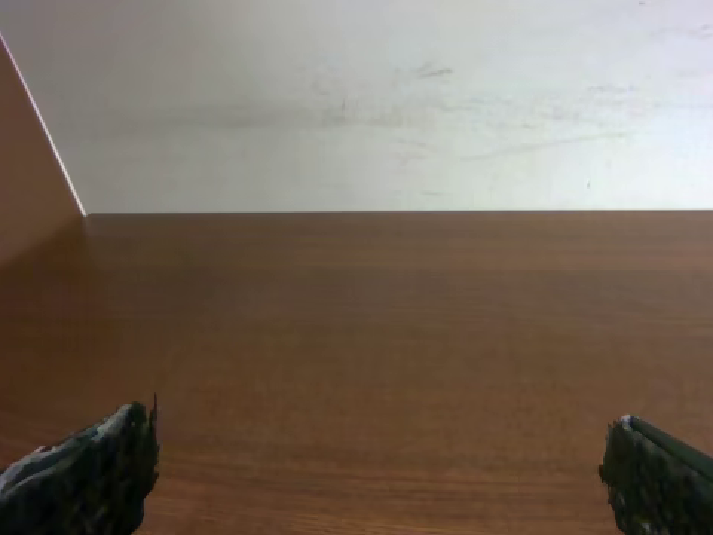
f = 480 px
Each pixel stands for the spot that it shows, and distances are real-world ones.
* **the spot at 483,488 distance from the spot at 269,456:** 134 millimeters.
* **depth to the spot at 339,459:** 301 millimeters.
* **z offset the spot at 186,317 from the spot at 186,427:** 122 millimeters.
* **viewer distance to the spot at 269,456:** 310 millimeters.
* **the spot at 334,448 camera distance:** 309 millimeters.
